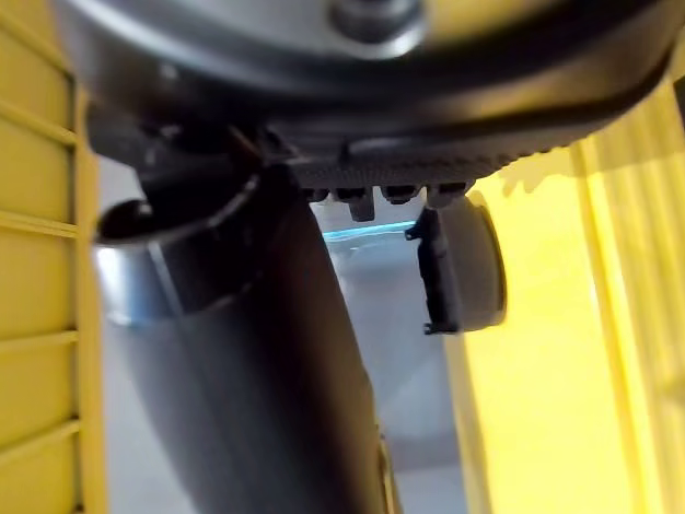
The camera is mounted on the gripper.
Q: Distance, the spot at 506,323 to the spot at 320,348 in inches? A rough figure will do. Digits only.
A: 9
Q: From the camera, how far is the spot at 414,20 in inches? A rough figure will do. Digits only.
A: 2
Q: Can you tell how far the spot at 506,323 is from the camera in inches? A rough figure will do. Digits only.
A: 10
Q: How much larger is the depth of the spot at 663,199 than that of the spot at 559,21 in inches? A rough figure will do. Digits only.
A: 3
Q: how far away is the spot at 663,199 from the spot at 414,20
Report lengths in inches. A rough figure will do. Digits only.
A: 5
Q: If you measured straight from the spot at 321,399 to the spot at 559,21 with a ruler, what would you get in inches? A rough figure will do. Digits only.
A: 3
